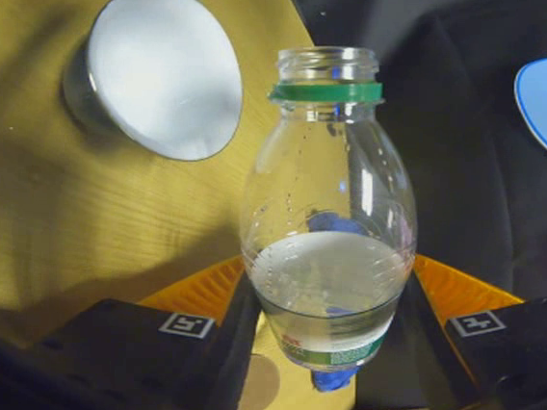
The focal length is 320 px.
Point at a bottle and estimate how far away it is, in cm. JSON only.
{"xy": [328, 208], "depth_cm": 9.3}
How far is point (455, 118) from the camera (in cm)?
61.4
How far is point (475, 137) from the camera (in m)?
0.589
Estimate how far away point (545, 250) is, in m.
0.419
